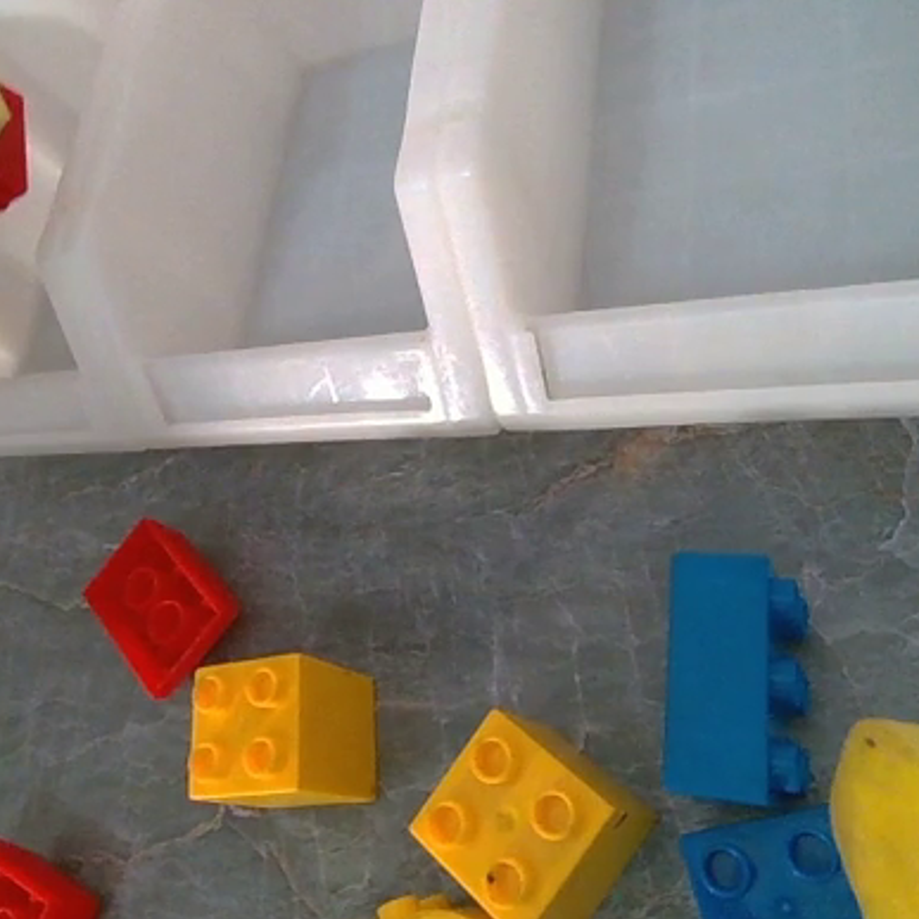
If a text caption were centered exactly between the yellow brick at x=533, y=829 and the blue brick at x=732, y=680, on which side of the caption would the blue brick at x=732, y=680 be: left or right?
Right
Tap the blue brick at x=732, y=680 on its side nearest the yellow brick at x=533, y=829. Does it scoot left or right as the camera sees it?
Right
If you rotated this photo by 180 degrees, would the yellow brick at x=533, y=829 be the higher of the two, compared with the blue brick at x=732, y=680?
Yes
